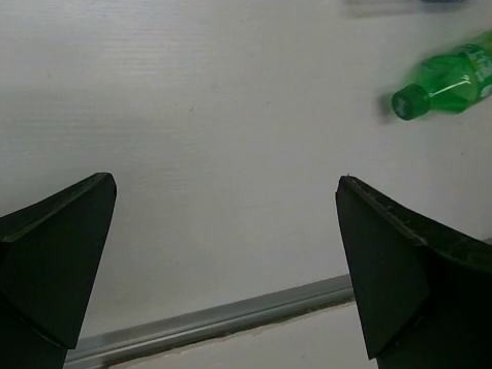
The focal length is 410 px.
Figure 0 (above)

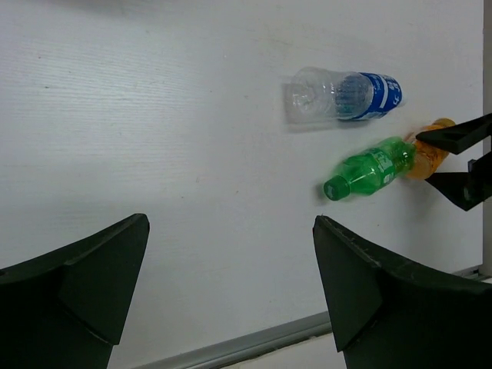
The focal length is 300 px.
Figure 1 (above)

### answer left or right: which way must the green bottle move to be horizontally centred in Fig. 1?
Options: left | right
left

